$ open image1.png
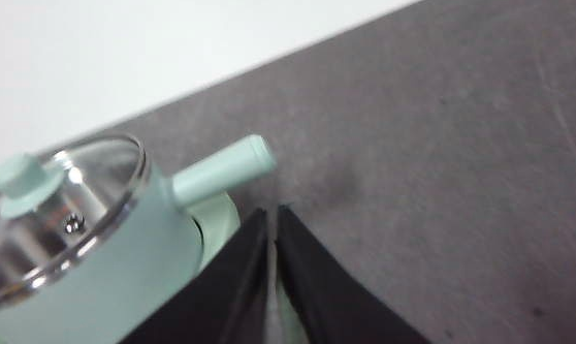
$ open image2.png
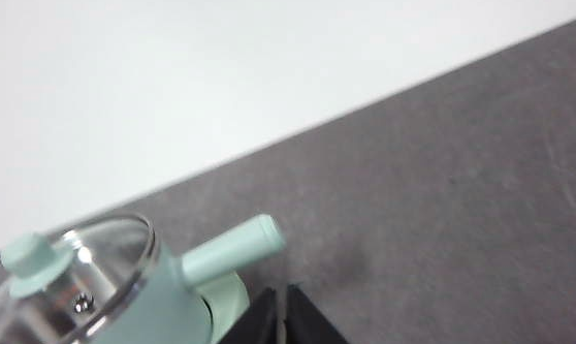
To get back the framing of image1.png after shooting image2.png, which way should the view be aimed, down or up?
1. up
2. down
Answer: 2
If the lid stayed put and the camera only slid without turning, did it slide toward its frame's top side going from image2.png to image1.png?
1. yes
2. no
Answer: 2
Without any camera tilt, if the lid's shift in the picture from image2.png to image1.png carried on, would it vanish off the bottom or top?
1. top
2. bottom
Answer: 1
